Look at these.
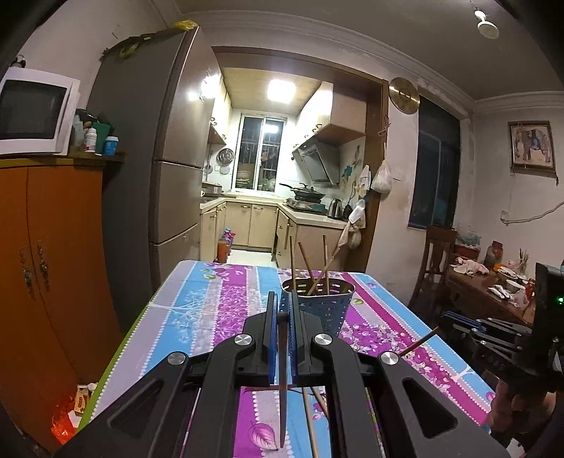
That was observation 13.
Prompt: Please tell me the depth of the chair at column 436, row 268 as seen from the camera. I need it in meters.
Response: 1.77m

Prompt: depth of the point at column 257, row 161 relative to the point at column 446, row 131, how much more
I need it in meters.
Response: 2.03m

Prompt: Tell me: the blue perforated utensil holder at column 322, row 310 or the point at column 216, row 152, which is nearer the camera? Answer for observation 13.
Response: The blue perforated utensil holder at column 322, row 310

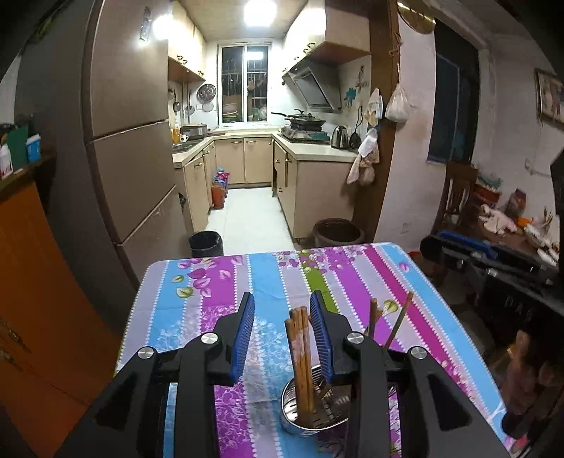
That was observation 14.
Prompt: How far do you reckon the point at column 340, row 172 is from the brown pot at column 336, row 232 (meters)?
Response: 0.48m

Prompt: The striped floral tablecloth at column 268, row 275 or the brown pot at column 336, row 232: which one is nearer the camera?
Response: The striped floral tablecloth

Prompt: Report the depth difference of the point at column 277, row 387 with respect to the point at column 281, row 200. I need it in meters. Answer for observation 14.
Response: -2.08m

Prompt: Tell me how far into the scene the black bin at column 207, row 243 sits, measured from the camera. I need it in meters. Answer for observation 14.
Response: 1.57m

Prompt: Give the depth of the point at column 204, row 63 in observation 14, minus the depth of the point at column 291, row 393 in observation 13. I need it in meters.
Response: 1.86m

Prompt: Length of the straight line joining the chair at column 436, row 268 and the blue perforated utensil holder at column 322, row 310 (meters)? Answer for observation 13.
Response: 2.03m

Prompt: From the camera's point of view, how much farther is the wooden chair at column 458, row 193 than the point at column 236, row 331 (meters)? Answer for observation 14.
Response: 1.33m

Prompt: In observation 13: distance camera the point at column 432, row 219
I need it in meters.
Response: 1.85m

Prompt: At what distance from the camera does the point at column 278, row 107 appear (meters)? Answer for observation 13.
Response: 3.03m

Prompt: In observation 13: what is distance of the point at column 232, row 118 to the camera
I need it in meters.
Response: 3.27m

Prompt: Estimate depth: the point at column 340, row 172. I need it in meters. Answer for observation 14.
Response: 1.55m

